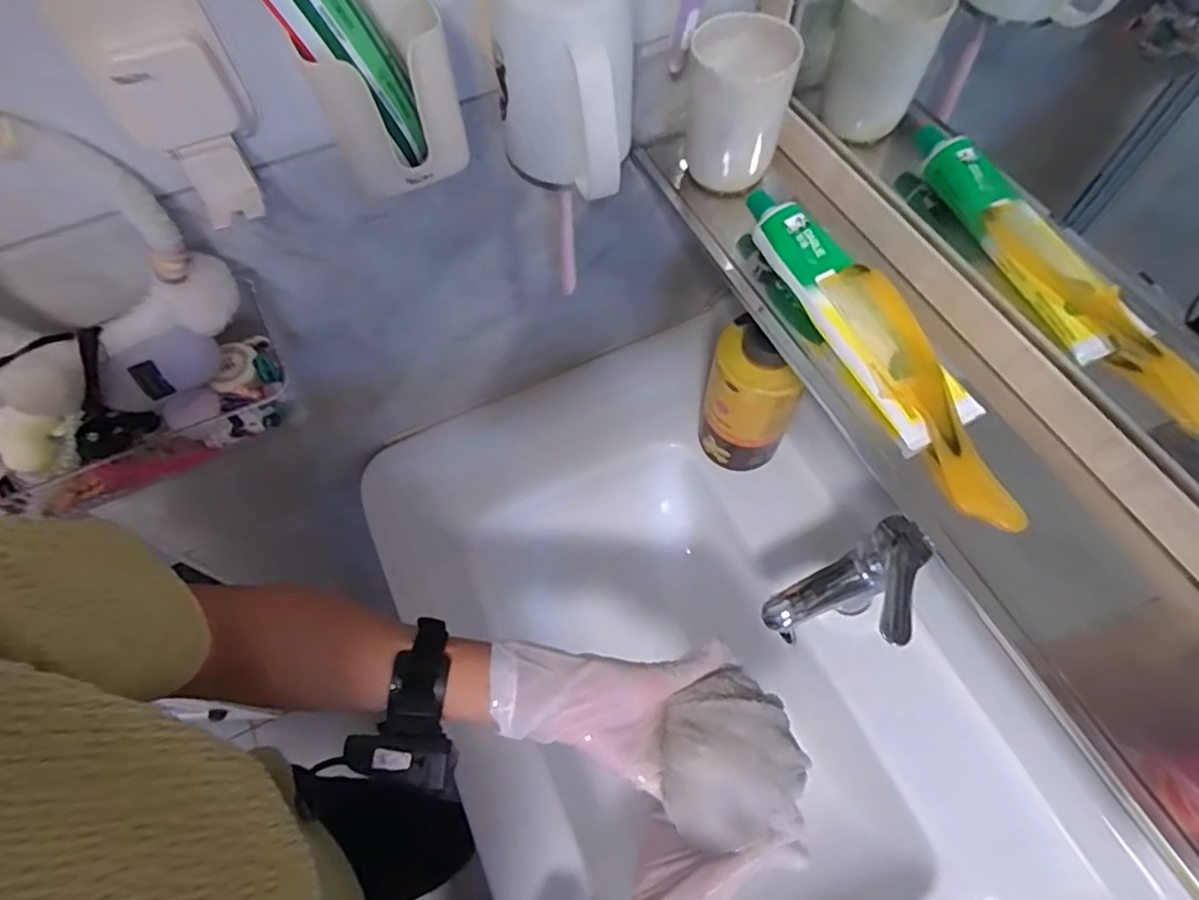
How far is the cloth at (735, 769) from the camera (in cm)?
44.3
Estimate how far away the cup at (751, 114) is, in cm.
47.0
